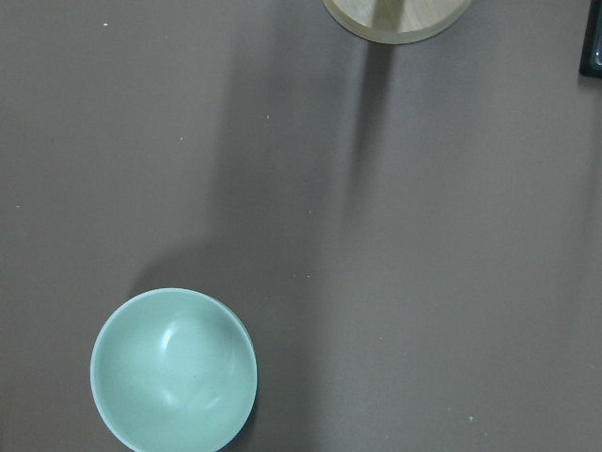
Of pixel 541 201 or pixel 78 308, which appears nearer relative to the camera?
pixel 541 201

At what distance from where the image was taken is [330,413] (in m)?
0.386

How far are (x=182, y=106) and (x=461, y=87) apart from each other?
0.255m

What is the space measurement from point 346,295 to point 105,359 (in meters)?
0.209

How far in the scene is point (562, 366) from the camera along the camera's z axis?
370mm

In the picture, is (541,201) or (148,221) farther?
(148,221)

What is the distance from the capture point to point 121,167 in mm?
411

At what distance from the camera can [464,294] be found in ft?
1.245

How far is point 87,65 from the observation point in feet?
1.369

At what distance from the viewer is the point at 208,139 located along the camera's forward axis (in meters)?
0.404

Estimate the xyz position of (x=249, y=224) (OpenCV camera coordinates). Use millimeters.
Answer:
(-48, 0, 398)

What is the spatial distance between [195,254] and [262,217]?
7.2 centimetres

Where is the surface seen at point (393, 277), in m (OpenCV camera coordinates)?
(0.081, 0.047, 0.385)

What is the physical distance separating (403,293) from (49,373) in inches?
13.36

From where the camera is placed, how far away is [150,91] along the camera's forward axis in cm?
41.1

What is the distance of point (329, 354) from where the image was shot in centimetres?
38.8

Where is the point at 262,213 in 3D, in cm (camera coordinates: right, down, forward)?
(-3.6, -1.0, 39.8)

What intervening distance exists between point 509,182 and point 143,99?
0.342 m

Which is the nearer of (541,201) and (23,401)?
(541,201)

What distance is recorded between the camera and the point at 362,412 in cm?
38.4

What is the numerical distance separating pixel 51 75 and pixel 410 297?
0.399m
